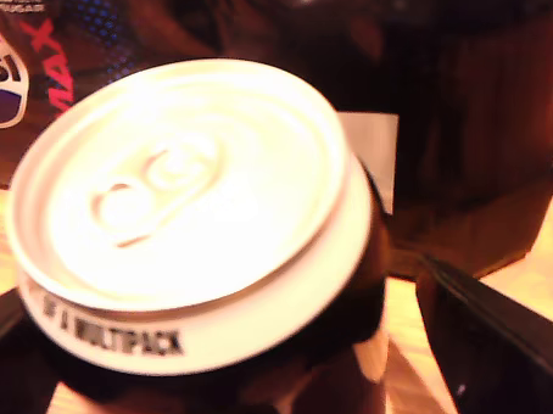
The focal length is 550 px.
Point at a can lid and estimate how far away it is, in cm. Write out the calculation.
Location: (178, 185)
Edges: (10, 233), (344, 138)
Apparent span = sqrt((344 - 10)^2 + (233 - 138)^2) = 347 px
Actual span: about 5.2 cm
Depth = focal length * actual span / apparent span = 550 * 5.2 / 347 = 8.2 cm
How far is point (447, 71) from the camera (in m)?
0.136
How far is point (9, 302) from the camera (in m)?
0.103
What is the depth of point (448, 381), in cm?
11.6
